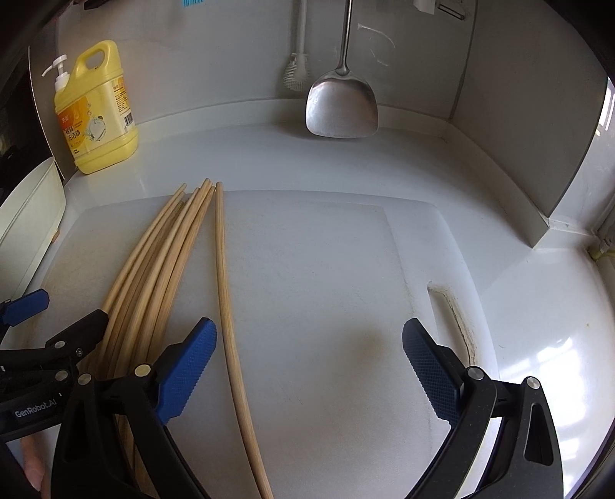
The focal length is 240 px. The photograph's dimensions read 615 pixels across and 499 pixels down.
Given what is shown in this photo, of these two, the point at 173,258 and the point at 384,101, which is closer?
the point at 173,258

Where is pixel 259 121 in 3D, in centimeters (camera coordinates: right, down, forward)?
(-7.8, -22.0, 31.6)

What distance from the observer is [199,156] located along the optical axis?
0.252m

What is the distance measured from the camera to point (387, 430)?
9.0 centimetres

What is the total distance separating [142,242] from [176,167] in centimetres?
14.2

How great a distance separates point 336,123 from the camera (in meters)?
0.261

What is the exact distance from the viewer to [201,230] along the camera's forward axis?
160 millimetres

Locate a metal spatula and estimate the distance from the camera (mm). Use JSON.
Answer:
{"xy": [342, 108], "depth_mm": 247}

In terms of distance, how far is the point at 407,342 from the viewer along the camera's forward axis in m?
0.102

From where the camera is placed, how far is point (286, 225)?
6.53 inches

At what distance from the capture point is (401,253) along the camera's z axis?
0.513 feet

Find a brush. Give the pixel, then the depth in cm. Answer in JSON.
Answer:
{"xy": [296, 73], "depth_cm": 25.6}

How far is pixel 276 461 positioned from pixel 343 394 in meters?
0.048

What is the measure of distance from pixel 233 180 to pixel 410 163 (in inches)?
8.34

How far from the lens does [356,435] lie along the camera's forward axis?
8.9 centimetres

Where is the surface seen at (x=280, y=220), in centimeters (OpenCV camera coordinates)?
(-2.1, -3.0, 16.8)

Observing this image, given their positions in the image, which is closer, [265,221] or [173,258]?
[173,258]

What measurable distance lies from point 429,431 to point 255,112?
0.413 m

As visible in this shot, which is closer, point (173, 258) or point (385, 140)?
point (173, 258)
